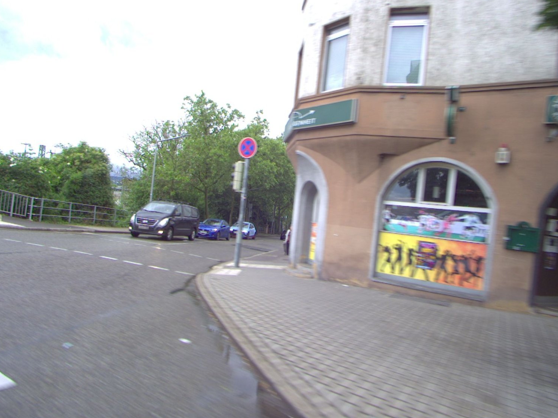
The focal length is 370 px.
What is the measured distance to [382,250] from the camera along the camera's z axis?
872 cm

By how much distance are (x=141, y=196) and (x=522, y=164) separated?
97.2 ft

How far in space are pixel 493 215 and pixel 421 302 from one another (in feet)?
7.24

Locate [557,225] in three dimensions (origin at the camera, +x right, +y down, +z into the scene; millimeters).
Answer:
(5410, 314, 7117)

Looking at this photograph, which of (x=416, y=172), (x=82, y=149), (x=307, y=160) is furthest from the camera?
(x=82, y=149)

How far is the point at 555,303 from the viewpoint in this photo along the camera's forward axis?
7.30 meters

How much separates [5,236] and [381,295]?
418 inches

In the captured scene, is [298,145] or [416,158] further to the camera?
[298,145]

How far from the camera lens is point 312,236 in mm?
10596

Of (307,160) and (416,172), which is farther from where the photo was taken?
(307,160)

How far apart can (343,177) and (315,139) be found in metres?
1.18

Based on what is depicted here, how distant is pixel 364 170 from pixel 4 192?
1558 centimetres

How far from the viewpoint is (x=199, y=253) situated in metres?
14.4

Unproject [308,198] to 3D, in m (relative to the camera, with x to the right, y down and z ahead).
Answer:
(0.85, -0.29, 10.63)

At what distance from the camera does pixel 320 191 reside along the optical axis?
959 cm

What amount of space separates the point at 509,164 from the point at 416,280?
2959mm

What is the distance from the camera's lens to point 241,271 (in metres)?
10.3

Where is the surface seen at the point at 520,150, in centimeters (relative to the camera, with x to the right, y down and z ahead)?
(474, -109, 722)

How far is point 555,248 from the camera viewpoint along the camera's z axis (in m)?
7.30

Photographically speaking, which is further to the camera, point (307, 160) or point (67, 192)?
point (67, 192)

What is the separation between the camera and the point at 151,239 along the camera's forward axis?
17.5 metres

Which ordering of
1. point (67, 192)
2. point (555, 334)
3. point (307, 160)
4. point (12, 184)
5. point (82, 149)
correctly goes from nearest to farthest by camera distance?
1. point (555, 334)
2. point (307, 160)
3. point (12, 184)
4. point (67, 192)
5. point (82, 149)

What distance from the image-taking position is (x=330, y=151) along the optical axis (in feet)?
30.3
